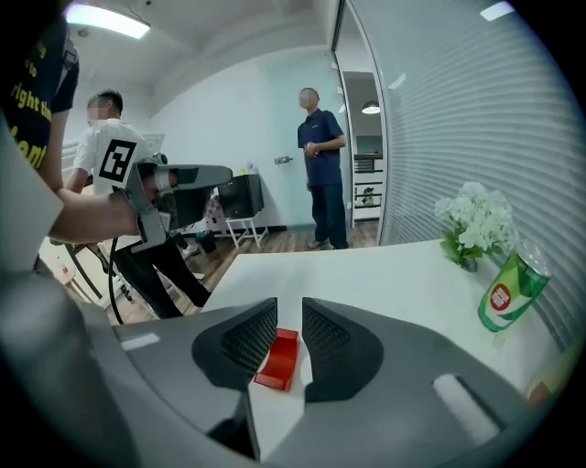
(1) What is the depth value of pixel (331,201)?
Solution: 1.16 m
(2) camera to pixel (218,228) distance pls
Solution: 2.14 m
(3) I'm checking: pixel (207,234) further than 4 m from the camera? (yes/no)
Solution: no
(4) When you look at this picture and think about how far things are from the camera, which would you say is nearer, pixel (269,220) or pixel (406,219)?
Solution: pixel (406,219)
(5) Pixel (286,296) — depth?
Solution: 0.21 m
